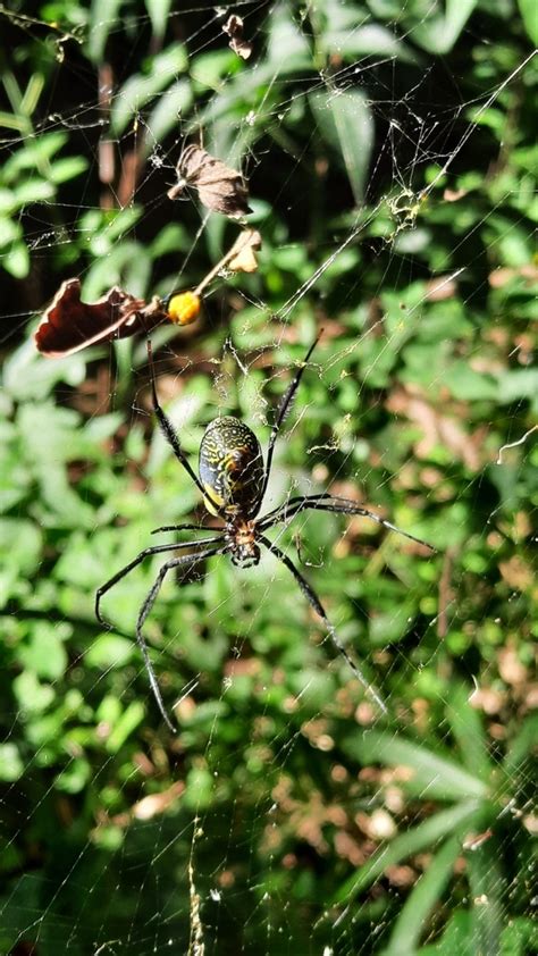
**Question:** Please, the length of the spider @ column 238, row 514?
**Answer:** 9.8 centimetres, roughly.

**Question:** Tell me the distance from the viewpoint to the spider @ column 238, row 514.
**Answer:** Somewhere near 33.1 centimetres.

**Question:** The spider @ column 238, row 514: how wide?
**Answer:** Roughly 6.6 centimetres.

